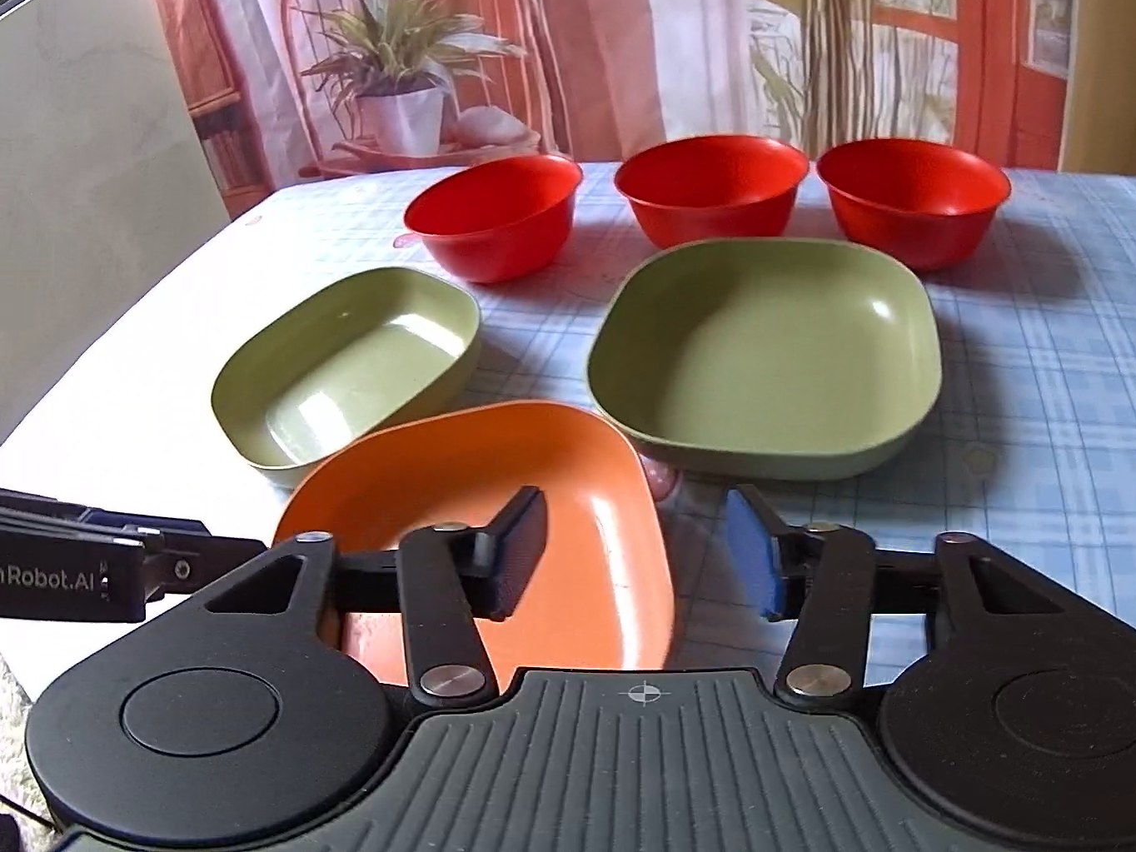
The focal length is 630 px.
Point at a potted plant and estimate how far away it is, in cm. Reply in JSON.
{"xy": [400, 53], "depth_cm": 65.7}
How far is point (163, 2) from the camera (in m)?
0.699
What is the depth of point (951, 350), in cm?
29.1
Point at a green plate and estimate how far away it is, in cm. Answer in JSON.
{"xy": [738, 358], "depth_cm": 30.7}
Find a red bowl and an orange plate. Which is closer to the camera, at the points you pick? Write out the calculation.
Red bowl: at (501, 241), depth ≈ 35.6 cm
Orange plate: at (599, 602), depth ≈ 19.0 cm
Depths: 19.0 < 35.6
Closer to the camera: orange plate
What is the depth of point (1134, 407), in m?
0.235
